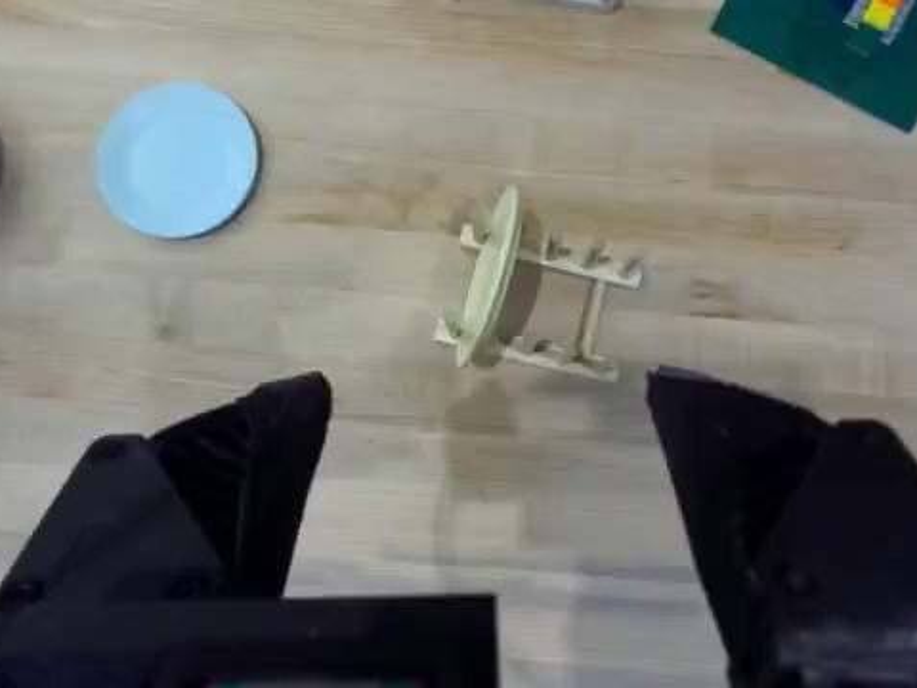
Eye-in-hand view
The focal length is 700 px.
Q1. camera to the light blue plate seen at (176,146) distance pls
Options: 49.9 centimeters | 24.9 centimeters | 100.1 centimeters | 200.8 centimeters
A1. 49.9 centimeters

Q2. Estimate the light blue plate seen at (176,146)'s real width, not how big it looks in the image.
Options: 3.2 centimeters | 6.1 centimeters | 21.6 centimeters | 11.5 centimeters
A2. 11.5 centimeters

